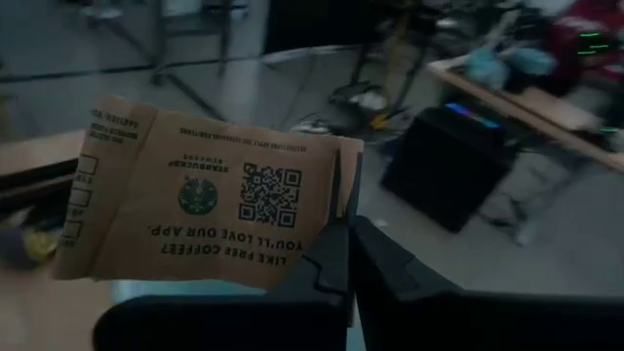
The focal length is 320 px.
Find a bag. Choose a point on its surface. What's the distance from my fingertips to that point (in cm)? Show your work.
Where the fingertips would meet: at (345, 231), depth: about 10.9 cm
Bag: at (202, 190), depth: about 11.9 cm
Ahead = object depth - fingertip depth = 11.9 - 10.9 = 1.0 cm
Right of the fingertips: about -5.3 cm
Down from the fingertips: about -1.3 cm
Straight-line distance = sqrt(ahead^2 + right^2 + down^2) = sqrt(1.0^2 + (-5.3)^2 + (-1.3)^2) = 5.5 cm
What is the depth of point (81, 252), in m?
0.11
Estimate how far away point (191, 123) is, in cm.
12.2
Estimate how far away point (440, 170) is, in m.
1.87
